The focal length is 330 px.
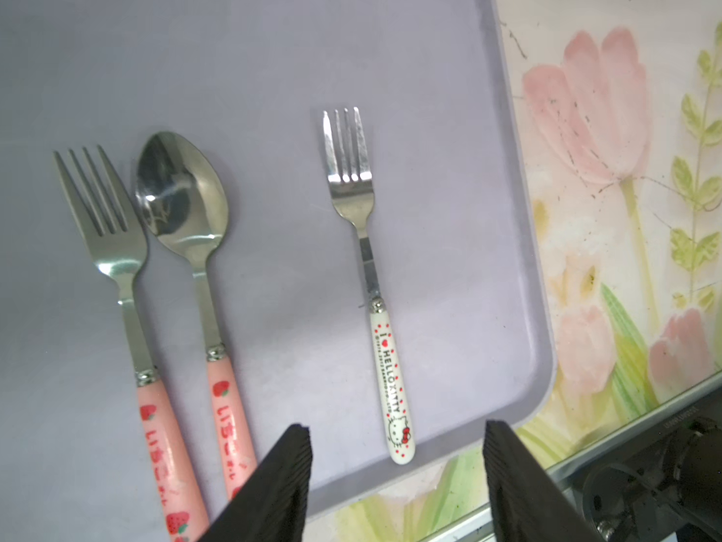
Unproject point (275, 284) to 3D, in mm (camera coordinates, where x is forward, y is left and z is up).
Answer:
(180, 44, -6)

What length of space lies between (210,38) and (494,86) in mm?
156

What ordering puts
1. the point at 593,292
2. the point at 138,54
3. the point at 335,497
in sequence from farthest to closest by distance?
the point at 593,292
the point at 335,497
the point at 138,54

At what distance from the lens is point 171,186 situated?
0.155 meters

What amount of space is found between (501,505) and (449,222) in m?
0.137

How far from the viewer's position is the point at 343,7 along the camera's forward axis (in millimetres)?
173

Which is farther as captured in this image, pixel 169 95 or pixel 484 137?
pixel 484 137

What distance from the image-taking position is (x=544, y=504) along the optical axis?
63mm

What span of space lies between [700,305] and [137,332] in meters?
0.375

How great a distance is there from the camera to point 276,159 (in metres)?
0.175

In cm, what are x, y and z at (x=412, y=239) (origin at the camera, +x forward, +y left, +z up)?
(18.8, -3.1, 1.7)

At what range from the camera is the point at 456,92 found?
18.6 cm

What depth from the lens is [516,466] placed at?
74mm

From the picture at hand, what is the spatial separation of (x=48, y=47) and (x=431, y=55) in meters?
0.180

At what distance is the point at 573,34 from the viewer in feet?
0.648

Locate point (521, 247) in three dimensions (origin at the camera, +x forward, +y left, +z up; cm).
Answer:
(19.7, -10.2, 1.4)

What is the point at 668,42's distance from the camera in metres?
0.209

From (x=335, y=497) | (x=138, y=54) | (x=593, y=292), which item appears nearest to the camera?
(x=138, y=54)

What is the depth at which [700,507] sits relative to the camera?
0.187m

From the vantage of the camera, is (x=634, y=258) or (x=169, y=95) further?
(x=634, y=258)

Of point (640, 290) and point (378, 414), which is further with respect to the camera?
point (640, 290)

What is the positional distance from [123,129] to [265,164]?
0.063 m

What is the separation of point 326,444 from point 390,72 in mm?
197
